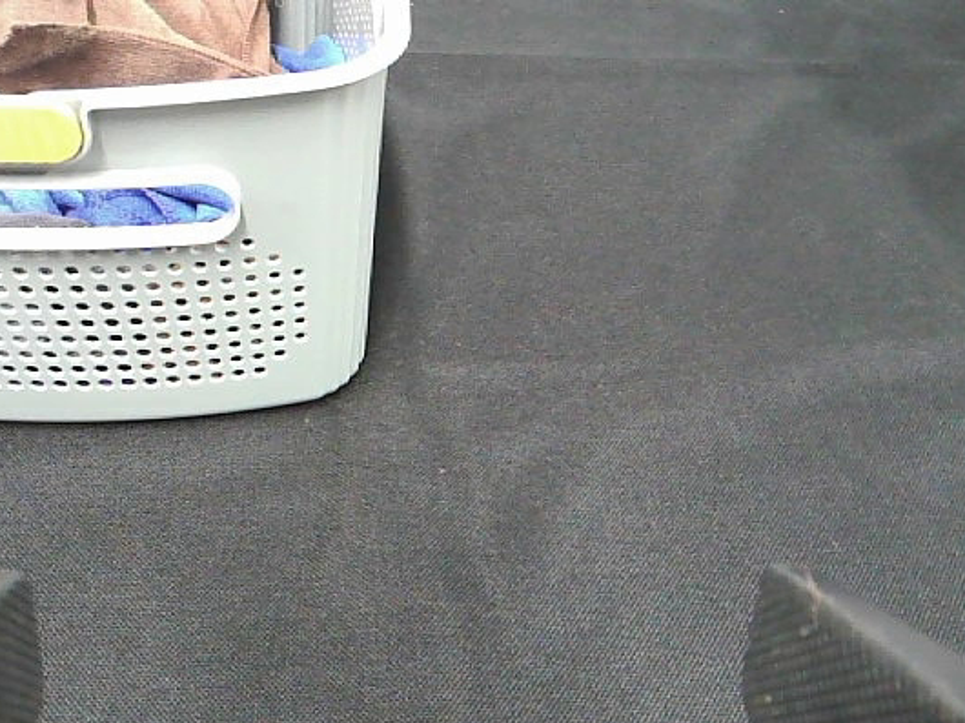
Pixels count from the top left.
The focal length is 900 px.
### Tell the distance of the fingers tips to the basket located at 146,310.
A) 1042 mm
B) 555 mm
C) 296 mm
C

